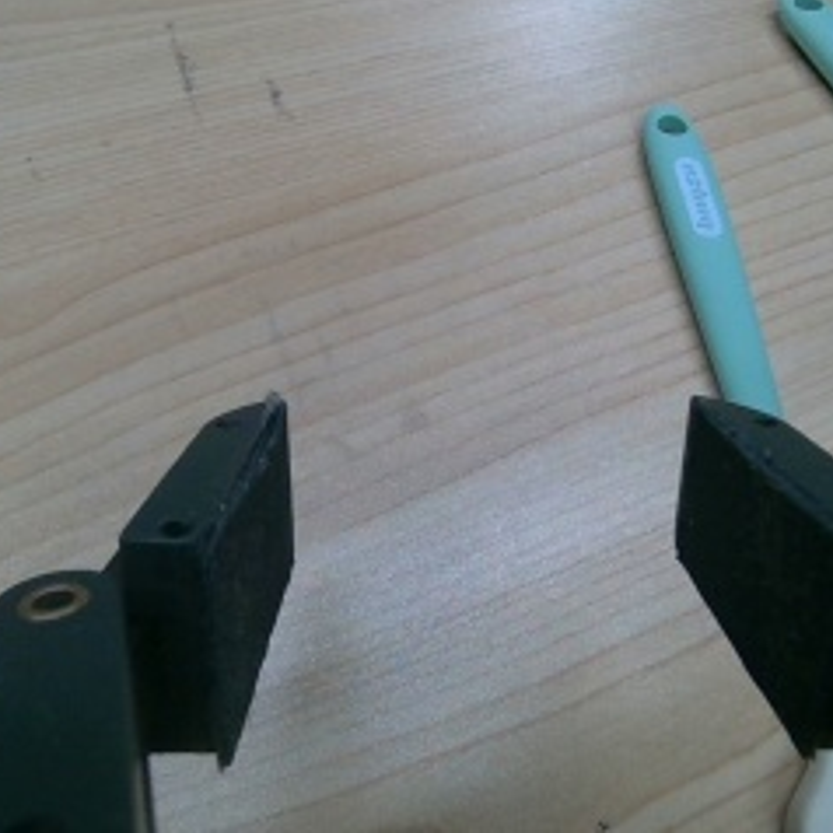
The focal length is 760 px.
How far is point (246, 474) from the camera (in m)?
0.083
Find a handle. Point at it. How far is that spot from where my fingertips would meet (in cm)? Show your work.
Where the fingertips would meet: pixel (475, 463), depth: about 11.4 cm
Handle: pixel (684, 180), depth: about 18.0 cm
Ahead = object depth - fingertip depth = 18.0 - 11.4 = 6.6 cm
Right of the fingertips: about 5.5 cm
Down from the fingertips: about -6.3 cm
Straight-line distance = sqrt(ahead^2 + right^2 + down^2) = sqrt(6.6^2 + 5.5^2 + (-6.3)^2) = 10.7 cm
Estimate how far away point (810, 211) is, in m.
0.187
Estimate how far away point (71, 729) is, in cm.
5.2
